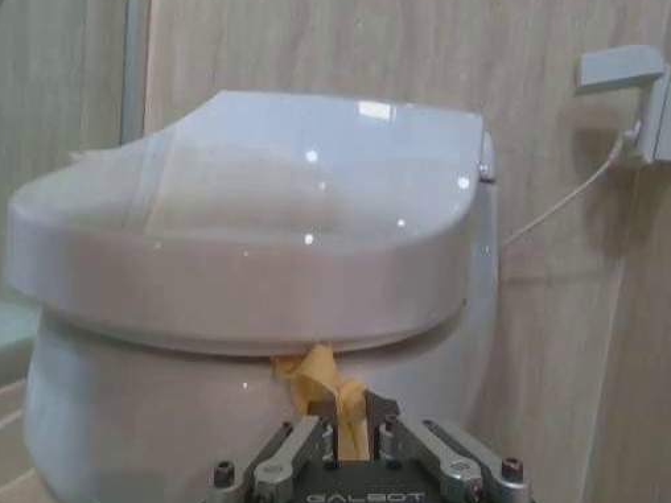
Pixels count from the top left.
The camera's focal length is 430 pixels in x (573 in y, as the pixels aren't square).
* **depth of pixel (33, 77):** 81.8 centimeters
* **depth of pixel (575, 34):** 74.4 centimeters
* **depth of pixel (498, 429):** 75.7 centimeters
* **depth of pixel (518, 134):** 76.9 centimeters
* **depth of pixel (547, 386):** 75.1 centimeters
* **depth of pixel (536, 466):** 74.3 centimeters
